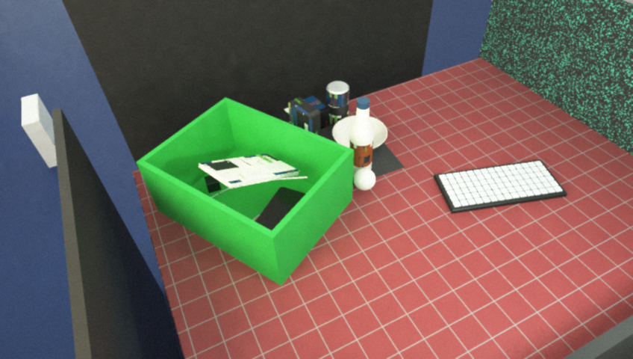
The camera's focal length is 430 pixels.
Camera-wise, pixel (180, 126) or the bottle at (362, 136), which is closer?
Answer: Pretty sure it's the bottle at (362, 136).
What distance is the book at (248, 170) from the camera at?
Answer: Depth: 100 centimeters.
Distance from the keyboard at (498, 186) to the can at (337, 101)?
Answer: The distance is about 50 centimeters.
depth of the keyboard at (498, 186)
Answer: It's 111 centimeters away.
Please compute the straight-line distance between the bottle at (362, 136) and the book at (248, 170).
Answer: I'd say 29 centimeters.
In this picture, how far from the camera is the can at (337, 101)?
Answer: About 126 centimeters from the camera.
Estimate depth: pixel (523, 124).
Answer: Depth: 130 centimeters.
